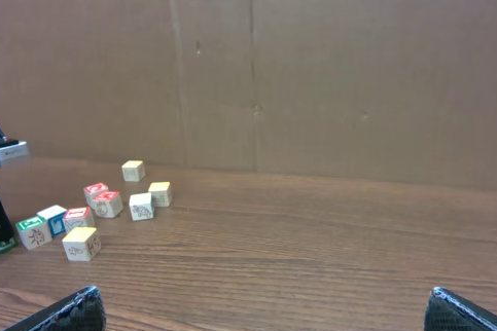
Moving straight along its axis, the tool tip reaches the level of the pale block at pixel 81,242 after 26.1 cm.
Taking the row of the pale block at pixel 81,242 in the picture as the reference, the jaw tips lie below it.
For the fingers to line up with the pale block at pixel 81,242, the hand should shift 21.9 cm to the left.
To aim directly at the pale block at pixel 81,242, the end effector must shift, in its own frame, down.
